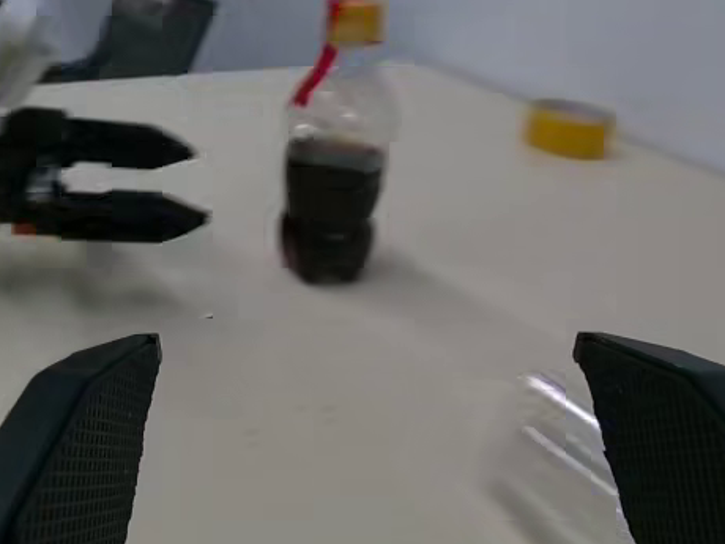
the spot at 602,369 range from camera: 98 millimeters
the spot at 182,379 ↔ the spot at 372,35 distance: 204 millimeters
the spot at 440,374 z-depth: 327 millimeters
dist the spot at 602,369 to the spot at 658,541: 26 millimeters
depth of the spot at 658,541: 81 millimeters
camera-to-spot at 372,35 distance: 331 millimeters
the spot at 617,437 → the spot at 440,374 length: 236 millimeters
